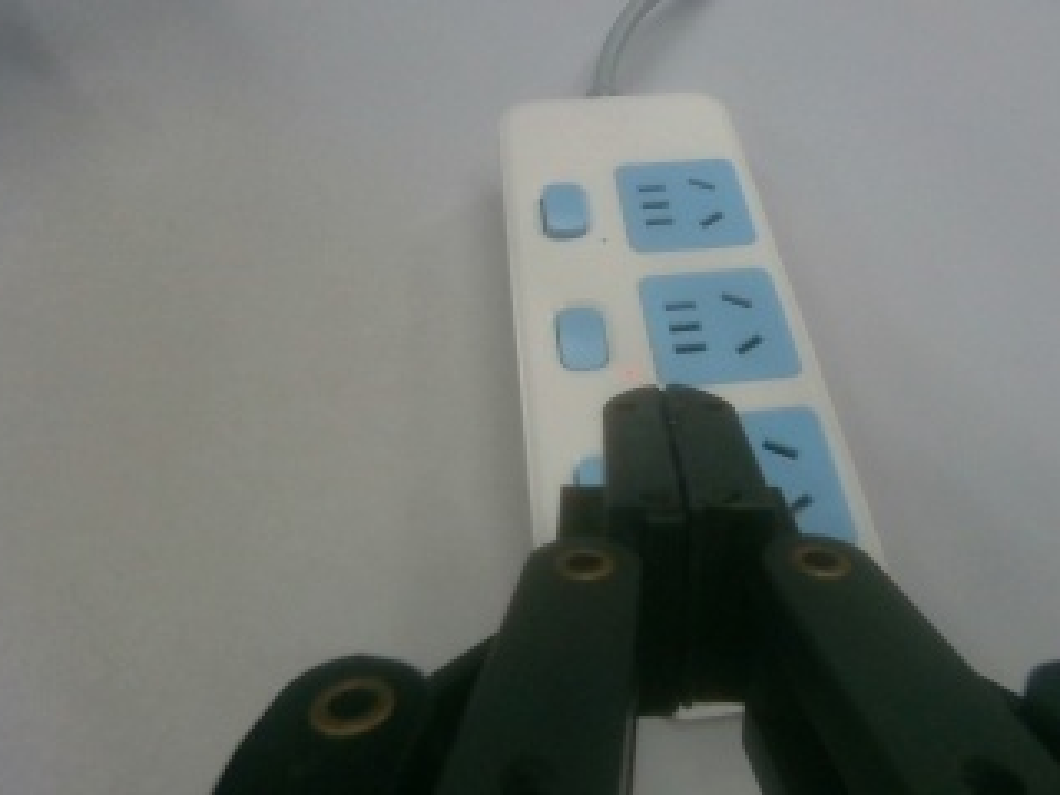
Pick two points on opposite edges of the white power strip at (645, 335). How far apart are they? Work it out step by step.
True size ≈ 7.1 cm
Opposite edges: (517, 347), (804, 321)
Apparent size = sqrt((804 - 517)^2 + (347 - 321)^2) = 288 px
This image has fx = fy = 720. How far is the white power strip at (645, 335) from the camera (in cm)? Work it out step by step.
Depth = focal length * true size / apparent size = 720 * 7.1 / 288 = 17.8 cm
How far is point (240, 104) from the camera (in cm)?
26.0
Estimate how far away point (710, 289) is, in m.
0.182
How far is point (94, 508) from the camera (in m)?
0.178
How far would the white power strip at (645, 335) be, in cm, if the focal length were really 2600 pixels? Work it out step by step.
Depth = focal length * true size / apparent size = 2600 * 7.1 / 288 = 64.1 cm
